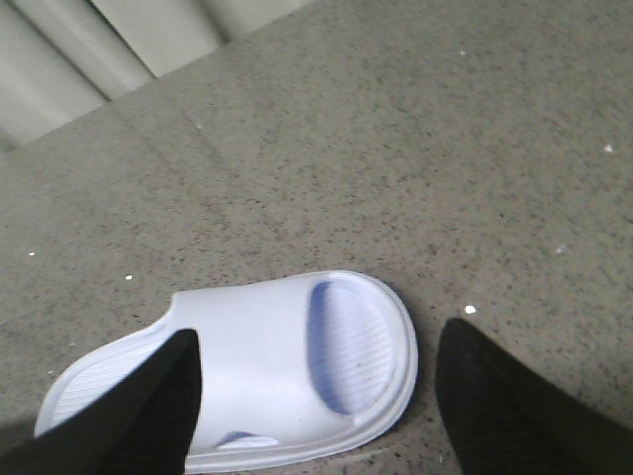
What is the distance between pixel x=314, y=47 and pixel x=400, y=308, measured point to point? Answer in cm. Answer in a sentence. Measured in 3D, the distance from pixel x=314, y=47 to pixel x=400, y=308 is 32 centimetres.
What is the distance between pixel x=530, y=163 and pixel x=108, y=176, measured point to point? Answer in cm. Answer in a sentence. Measured in 3D, the distance from pixel x=530, y=163 to pixel x=108, y=176 is 41 centimetres.
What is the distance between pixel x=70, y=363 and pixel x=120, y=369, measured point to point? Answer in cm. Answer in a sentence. Measured in 3D, the distance from pixel x=70, y=363 to pixel x=120, y=369 is 8 centimetres.
